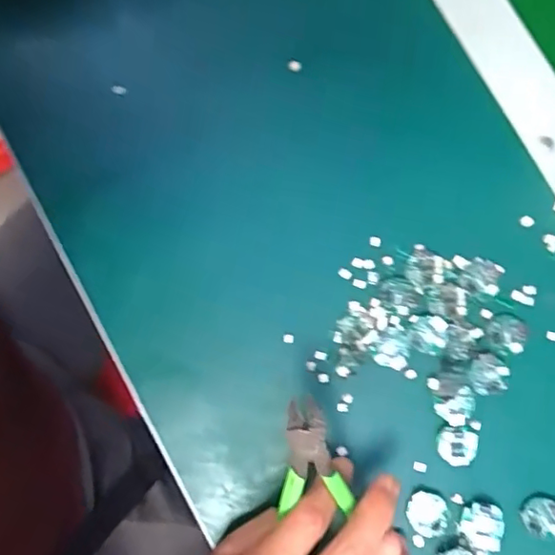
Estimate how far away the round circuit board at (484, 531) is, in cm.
34.5
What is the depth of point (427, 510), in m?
0.345
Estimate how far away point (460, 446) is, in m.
0.349
